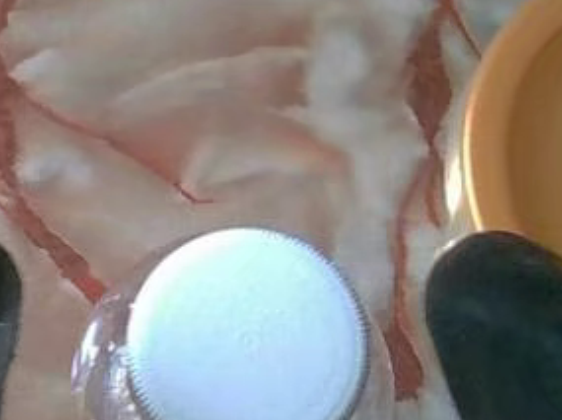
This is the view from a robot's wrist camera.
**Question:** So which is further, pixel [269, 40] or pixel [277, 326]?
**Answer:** pixel [269, 40]

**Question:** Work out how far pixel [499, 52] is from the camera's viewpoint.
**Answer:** 20.6 cm

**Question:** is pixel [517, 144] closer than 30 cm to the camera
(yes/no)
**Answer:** yes

